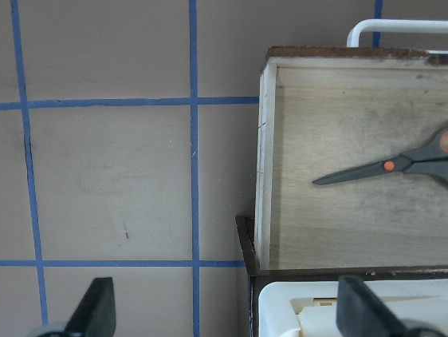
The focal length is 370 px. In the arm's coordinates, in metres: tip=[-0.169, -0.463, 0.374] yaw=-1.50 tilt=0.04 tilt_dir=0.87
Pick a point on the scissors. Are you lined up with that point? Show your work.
Scissors: at (429, 159)
Going straight down, the gripper lands at: (220, 170)
Offset right in the picture: about 0.218 m
Offset up in the picture: about 0.026 m
Picture right, in the arm's axes = (cos(yaw), sin(yaw)) = (cos(-1.50), sin(-1.50)) = (0.071, -0.997)
Picture up, in the arm's axes = (-sin(yaw), cos(yaw)) = (0.997, 0.071)
Move = offset right * picture right + offset up * picture up = 0.218 * (0.071, -0.997) + 0.026 * (0.997, 0.071) = (0.041, -0.216) m
New position = tip + move = (-0.169, -0.463) + (0.041, -0.216) = (-0.128, -0.679) m
Length of the move = sqrt(0.041^2 + (-0.216)^2) = 0.220 m
Lined up (within 0.02 m)? 0.220 >= 0.02, so no
